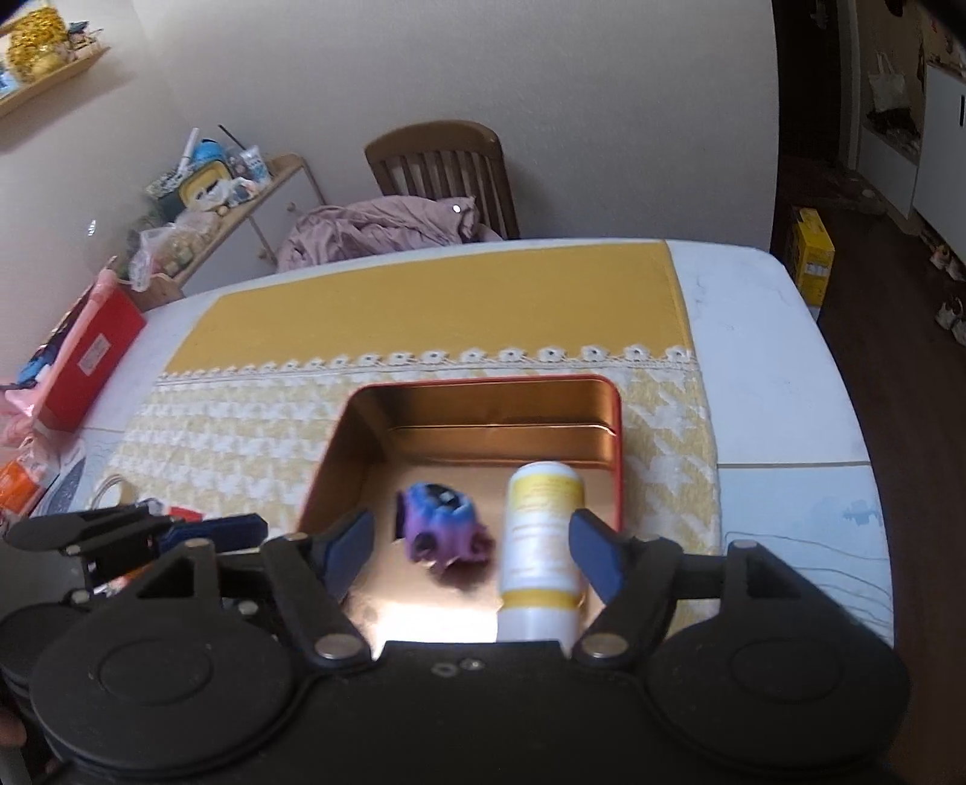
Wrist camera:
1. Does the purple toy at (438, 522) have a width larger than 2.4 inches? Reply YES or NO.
NO
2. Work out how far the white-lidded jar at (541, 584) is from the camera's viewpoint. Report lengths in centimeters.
Depth: 20.4 centimeters.
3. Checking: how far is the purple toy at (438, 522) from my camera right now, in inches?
9.2 inches or so.
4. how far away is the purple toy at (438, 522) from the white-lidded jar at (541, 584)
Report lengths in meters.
It comes to 0.064 meters.
